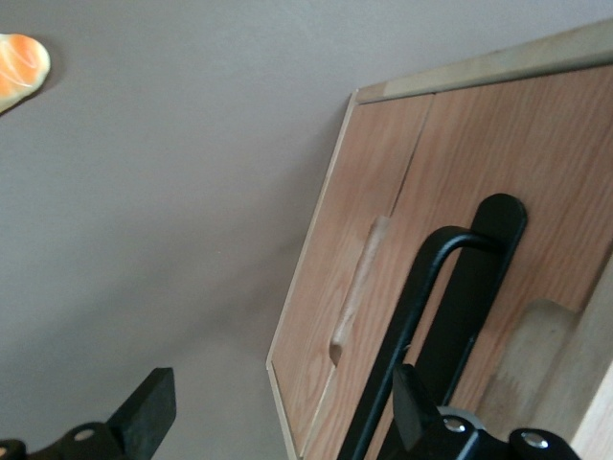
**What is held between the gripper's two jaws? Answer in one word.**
Nothing

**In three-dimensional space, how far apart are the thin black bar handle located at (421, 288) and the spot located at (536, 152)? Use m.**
0.077

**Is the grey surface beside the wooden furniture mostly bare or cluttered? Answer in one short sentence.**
The grey surface is mostly bare.

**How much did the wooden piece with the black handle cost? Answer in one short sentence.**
I can't tell its price from the photo.

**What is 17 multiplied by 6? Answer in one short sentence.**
17 multiplied by 6 is 102.

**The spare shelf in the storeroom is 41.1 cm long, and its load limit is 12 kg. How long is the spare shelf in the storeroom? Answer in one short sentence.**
The spare shelf is 41.1 cm long.

